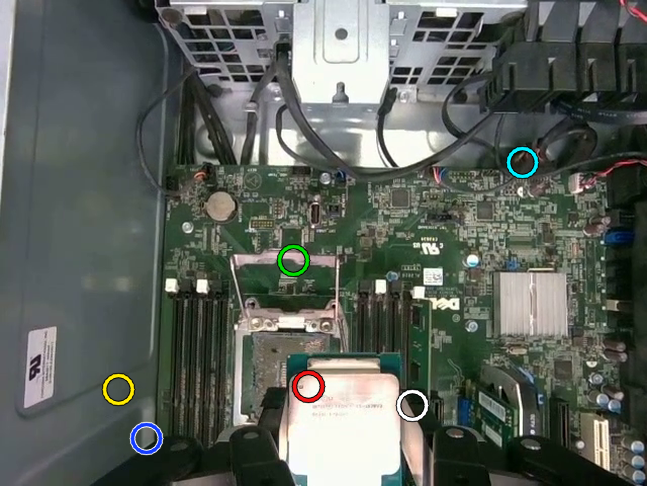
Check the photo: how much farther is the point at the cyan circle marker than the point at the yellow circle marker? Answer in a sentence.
The point at the cyan circle marker sits 45 mm further back.
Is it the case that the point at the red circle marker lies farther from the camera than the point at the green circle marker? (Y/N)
N
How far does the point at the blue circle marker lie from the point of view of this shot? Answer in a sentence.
I'd say 263 mm.
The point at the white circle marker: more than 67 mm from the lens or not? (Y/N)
Y
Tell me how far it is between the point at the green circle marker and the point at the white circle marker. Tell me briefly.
Roughly 154 mm.
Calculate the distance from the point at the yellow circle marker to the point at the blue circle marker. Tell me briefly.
Estimated: 60 mm.
